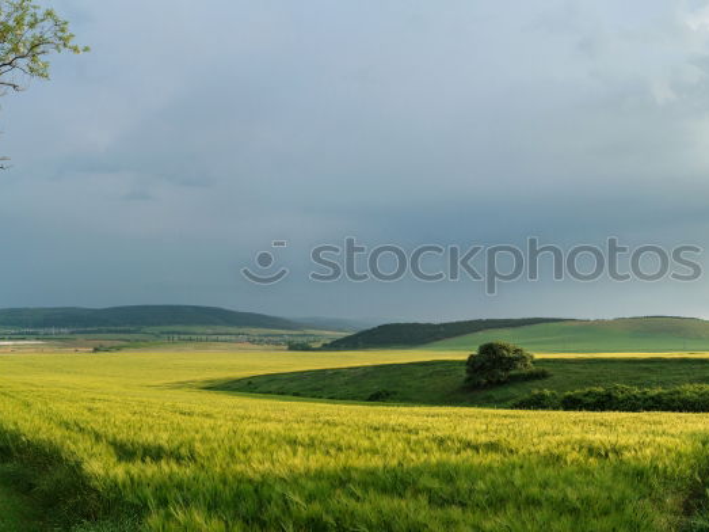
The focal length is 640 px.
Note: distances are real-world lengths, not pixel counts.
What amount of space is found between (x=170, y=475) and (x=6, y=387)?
158ft

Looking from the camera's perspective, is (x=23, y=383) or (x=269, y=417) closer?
(x=269, y=417)

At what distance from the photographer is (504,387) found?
6091 centimetres

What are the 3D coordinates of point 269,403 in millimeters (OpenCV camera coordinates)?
(-5687, 9729, 46854)

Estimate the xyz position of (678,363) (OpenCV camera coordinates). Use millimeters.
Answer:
(36150, 10887, 65848)

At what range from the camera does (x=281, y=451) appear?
14.3 m

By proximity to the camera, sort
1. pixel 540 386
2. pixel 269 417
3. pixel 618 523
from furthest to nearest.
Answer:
pixel 540 386, pixel 269 417, pixel 618 523

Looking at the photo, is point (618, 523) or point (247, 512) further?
point (247, 512)

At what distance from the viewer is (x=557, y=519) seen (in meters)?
8.18

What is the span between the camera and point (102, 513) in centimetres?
1236

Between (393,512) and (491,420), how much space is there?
18512 mm

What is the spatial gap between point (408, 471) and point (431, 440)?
4978mm

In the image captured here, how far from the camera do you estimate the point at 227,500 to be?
35.0ft

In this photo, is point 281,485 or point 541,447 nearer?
point 281,485

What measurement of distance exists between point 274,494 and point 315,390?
63.5 metres

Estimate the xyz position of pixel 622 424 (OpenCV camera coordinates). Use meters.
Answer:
(10.33, 6.11, 23.07)

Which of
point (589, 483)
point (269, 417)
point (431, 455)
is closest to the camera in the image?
point (589, 483)

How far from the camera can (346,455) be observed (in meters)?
13.6

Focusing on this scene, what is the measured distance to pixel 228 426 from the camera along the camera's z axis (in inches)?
819

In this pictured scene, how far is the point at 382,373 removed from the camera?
78.1 meters

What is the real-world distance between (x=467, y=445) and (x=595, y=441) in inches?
123

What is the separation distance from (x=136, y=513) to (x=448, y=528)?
5.65m

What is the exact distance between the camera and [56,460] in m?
16.7
